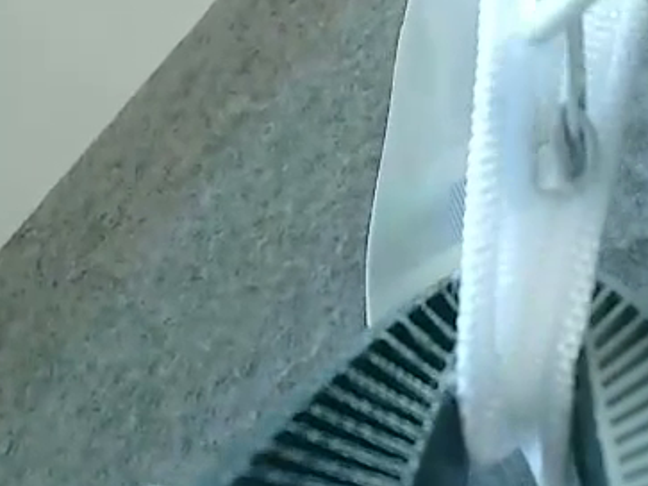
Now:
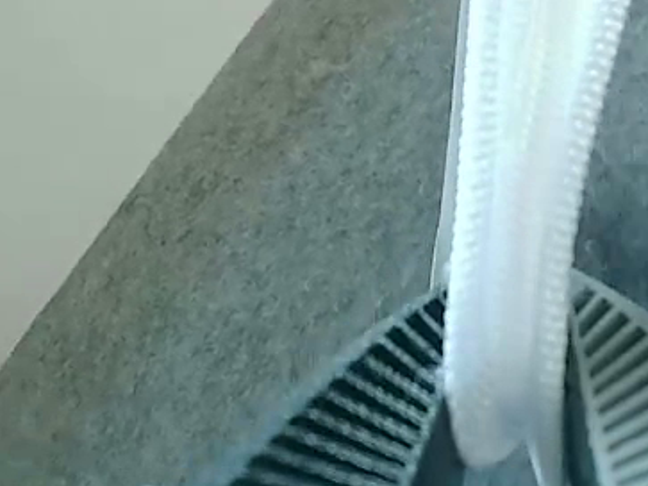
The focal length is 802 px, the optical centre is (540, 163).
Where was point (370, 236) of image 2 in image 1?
[280, 295]
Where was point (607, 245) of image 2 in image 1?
hidden
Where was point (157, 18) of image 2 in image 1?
[65, 39]
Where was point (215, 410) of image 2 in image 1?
[98, 477]
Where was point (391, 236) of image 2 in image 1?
[303, 297]
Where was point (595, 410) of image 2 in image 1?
on the gripper
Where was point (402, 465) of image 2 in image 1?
on the gripper
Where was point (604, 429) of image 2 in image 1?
on the gripper
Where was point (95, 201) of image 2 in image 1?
out of view
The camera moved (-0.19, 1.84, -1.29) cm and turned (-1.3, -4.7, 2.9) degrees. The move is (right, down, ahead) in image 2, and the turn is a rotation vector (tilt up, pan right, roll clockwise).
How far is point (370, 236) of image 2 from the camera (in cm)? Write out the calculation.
Same point in image 1: (280, 295)
Lens distortion: small
Without the rotation = (280, 295) rotated by (1.3, 4.7, -2.9) degrees = (358, 285)
Parallax in y = 285 - 236 = 49 px
Pixels from centre = 285 - 163 = 122 px
Depth = (focal length × move down - pixels from centre × move ahead) / parallax = (802 × 1.84 - 122 × (-1.29)) / 49 = (1475.68 - (-157.38)) / 49 = 1633.06 / 49 = 33.3 cm
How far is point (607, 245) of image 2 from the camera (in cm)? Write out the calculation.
Same point in image 1: hidden, so can't triangulate
Depth ≈ 27.2 cm
